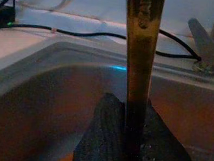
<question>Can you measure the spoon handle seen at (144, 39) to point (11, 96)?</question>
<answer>23.3 centimeters.</answer>
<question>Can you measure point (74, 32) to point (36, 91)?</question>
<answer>18.2 centimeters.</answer>
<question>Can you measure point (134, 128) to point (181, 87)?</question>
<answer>27.0 centimeters.</answer>
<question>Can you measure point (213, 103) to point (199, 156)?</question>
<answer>9.9 centimeters.</answer>
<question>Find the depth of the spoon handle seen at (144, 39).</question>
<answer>5.7 centimeters.</answer>
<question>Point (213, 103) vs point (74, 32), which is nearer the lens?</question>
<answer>Point (213, 103).</answer>
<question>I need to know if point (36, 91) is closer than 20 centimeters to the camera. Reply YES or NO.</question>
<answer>NO.</answer>
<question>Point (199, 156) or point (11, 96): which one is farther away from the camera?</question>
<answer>Point (199, 156).</answer>
